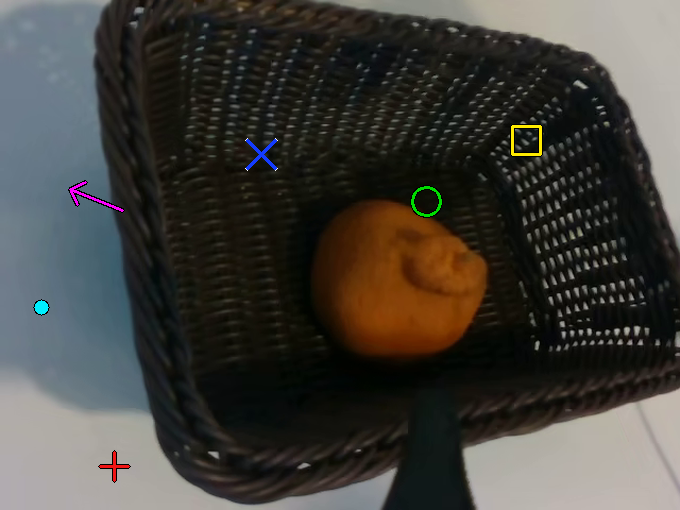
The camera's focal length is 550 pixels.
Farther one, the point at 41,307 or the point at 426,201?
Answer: The point at 426,201.
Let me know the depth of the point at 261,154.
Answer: About 210 millimeters.
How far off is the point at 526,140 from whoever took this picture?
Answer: About 235 millimeters.
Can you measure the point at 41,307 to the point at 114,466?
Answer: About 56 millimeters.
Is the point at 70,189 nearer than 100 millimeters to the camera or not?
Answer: Nope.
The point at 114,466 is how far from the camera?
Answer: About 176 millimeters.
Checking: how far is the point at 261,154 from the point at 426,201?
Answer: About 72 millimeters.
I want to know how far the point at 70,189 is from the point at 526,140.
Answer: About 180 millimeters.
